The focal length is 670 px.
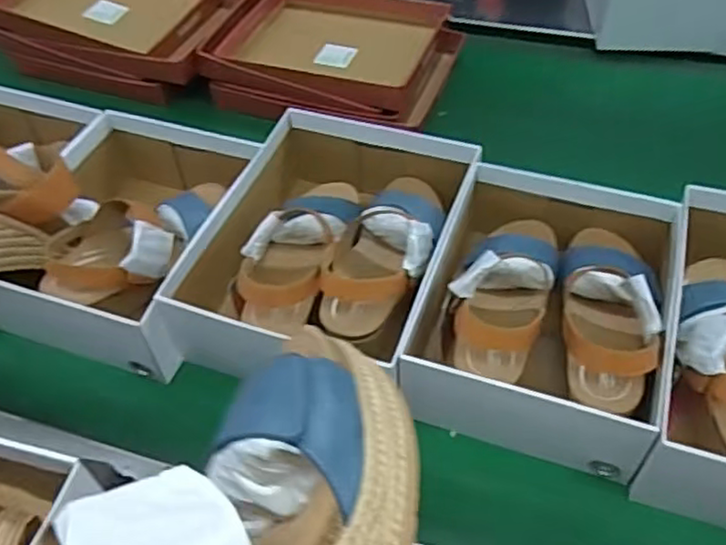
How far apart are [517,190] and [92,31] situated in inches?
27.64

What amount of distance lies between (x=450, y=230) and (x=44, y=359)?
16.96 inches

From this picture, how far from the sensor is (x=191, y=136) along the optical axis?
82.9cm

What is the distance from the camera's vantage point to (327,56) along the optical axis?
37.54 inches

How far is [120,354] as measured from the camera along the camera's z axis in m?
0.68

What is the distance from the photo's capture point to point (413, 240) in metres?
0.63

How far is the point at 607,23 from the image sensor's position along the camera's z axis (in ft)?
3.23

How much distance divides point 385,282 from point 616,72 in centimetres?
62.0

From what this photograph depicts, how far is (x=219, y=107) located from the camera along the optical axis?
3.127ft

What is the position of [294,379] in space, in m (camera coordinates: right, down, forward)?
(-0.027, 0.043, 0.268)

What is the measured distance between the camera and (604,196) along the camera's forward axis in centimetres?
69.3

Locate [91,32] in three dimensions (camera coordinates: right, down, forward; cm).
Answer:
(-41.1, -36.3, 101.4)

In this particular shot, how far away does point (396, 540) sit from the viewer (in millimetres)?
248

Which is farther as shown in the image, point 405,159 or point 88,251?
point 405,159

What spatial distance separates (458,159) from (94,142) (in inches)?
16.85

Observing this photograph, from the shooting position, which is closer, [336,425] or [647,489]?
[336,425]

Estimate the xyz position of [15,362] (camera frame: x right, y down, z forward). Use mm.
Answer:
(-350, 90, 676)

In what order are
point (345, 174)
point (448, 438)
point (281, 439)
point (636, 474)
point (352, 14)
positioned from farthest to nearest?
point (352, 14), point (345, 174), point (448, 438), point (636, 474), point (281, 439)

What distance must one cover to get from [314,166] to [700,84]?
0.58 metres

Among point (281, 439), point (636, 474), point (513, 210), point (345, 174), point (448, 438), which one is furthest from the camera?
point (345, 174)

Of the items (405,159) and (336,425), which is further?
(405,159)

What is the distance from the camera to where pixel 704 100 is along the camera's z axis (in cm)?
95.0

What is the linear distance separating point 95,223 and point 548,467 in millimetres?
506
